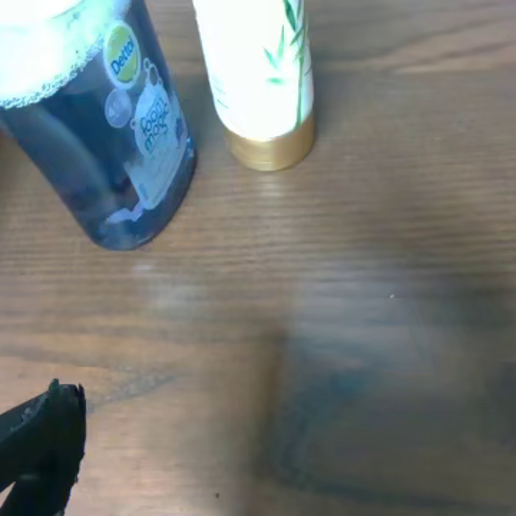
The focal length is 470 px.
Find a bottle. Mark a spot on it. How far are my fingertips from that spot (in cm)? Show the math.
Where the fingertips would meet: pixel (310, 427), depth ≈ 9.5 cm
Bottle: pixel (62, 70), depth ≈ 15.1 cm
Ahead = object depth - fingertip depth = 15.1 - 9.5 = 5.6 cm
Right of the fingertips ≈ -8.1 cm
Down from the fingertips ≈ -9.5 cm
Straight-line distance = √(ahead² + right² + down²) = √(5.6² + (-8.1)² + (-9.5)²) = 13.7 cm
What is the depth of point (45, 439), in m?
0.082
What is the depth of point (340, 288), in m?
0.207
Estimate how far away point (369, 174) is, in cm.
23.9
